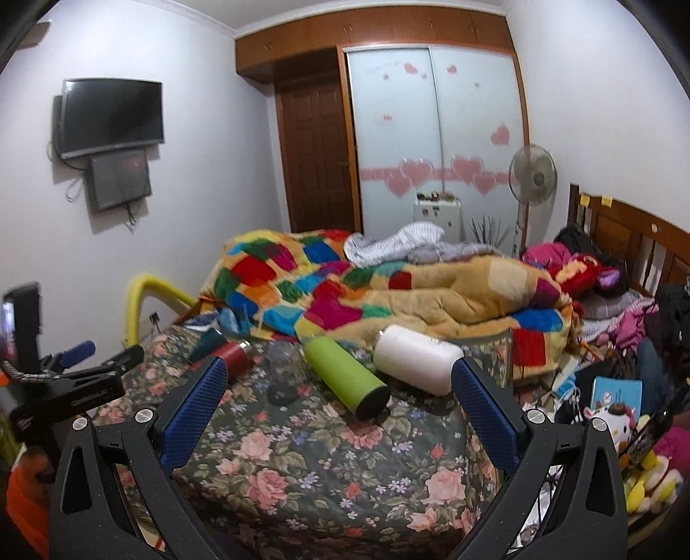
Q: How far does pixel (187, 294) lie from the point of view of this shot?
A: 1.642 metres
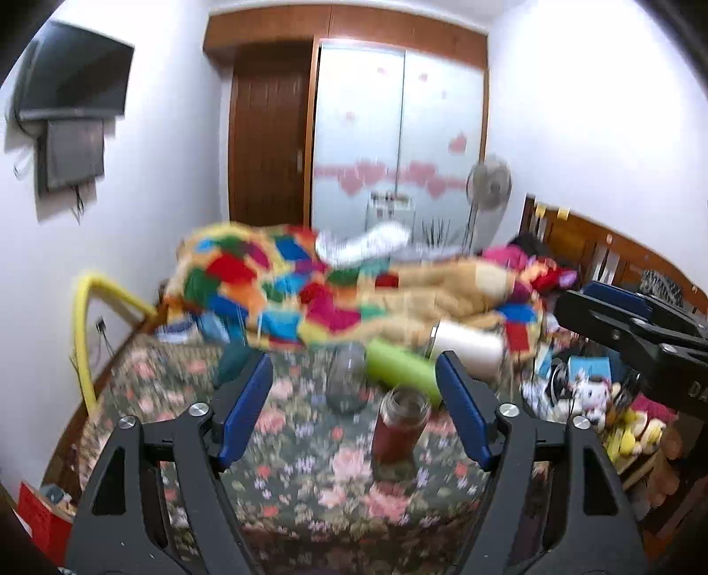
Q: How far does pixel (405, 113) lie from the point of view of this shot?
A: 1.926 metres
